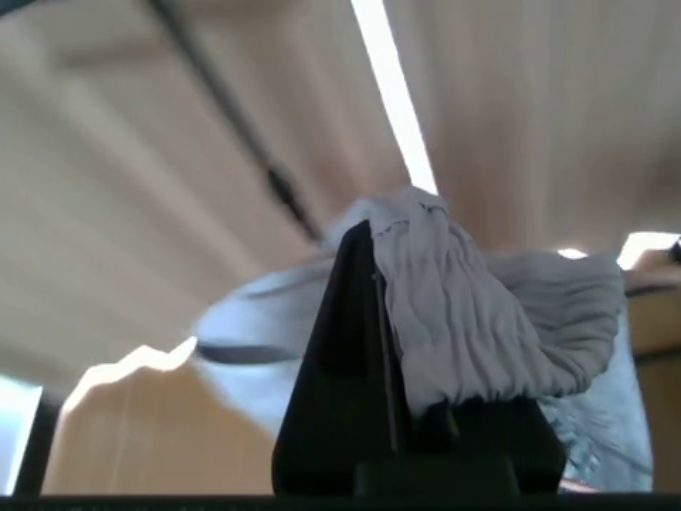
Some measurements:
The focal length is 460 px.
Of the two, the point at (646, 212) and the point at (578, 129), which is closest to the camera? point at (578, 129)
Please identify which of the point at (566, 236) and the point at (434, 171) is nearest the camera. point at (434, 171)
If you stretched a string from the point at (583, 54) straight to the point at (17, 287), how long would it be? Give it in cm. Leave out the unit. 127.6
How far off is the point at (583, 54) from whoever took this picture? Give it in cm. Leave out the unit. 69.9
Out of the point at (344, 33) and the point at (17, 287), which one is the farther away? point at (17, 287)
